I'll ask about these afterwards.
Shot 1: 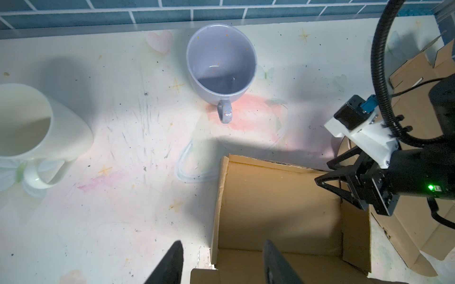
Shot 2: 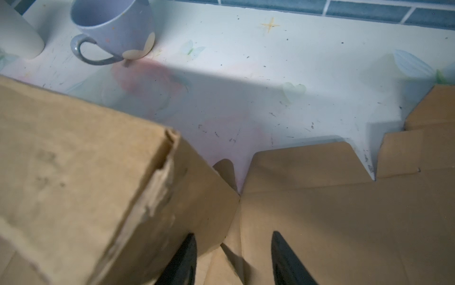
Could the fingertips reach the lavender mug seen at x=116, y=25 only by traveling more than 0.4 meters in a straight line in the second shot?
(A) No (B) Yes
A
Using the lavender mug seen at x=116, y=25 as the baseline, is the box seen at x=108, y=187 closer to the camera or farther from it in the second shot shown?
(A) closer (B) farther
A
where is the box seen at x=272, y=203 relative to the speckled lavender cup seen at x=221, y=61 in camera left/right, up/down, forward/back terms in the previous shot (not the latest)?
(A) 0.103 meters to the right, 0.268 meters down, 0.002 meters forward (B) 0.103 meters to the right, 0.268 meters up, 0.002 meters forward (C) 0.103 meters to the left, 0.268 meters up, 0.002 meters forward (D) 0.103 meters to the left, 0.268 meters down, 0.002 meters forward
A
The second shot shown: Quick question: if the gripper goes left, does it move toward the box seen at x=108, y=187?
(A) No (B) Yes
B
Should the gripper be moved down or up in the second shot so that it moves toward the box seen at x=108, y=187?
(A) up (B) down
A
